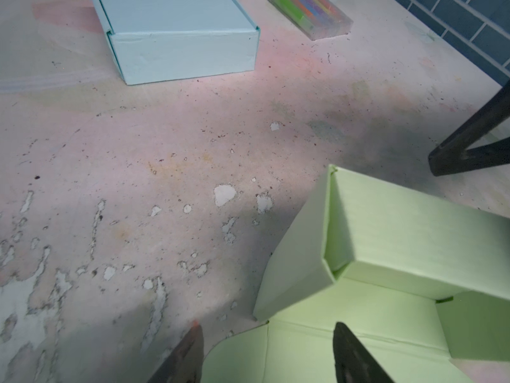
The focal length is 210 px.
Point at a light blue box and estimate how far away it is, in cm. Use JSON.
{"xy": [169, 39], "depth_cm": 20.8}
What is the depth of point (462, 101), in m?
0.37
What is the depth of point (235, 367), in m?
0.13
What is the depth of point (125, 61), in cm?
20.3
